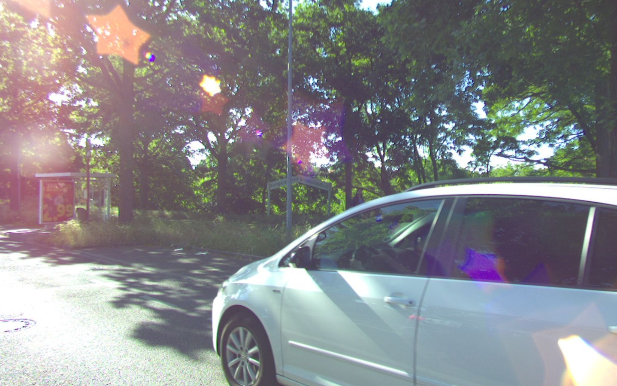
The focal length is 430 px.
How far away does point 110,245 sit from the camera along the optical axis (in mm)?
13148

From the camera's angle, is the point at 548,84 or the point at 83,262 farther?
the point at 83,262

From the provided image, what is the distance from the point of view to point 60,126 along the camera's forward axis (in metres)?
24.6

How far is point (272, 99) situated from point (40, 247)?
13.2 metres

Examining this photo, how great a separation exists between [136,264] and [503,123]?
21.5 metres

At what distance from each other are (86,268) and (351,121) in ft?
29.3

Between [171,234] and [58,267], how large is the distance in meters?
3.73

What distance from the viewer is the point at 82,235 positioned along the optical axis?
13.2 meters

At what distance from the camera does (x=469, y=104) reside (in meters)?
11.2

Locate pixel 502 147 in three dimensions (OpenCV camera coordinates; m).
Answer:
(10.79, -2.45, 22.98)

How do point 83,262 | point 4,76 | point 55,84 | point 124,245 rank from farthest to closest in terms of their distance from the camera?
point 55,84
point 4,76
point 124,245
point 83,262

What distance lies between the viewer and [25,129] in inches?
909

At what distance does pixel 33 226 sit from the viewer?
22.0 meters

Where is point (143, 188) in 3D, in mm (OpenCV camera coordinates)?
(-12297, -342, 33087)

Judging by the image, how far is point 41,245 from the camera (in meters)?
14.8

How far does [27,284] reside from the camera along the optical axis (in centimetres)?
792

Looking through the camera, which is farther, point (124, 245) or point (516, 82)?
point (124, 245)

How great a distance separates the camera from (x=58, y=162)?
63.3 m

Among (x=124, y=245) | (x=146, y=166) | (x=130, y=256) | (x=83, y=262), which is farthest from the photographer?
(x=146, y=166)

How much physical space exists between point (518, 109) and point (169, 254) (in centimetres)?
2268

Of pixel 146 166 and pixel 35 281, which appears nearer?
pixel 35 281

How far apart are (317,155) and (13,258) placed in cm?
1040

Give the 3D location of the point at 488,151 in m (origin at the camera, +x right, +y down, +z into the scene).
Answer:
(8.74, -1.97, 20.14)
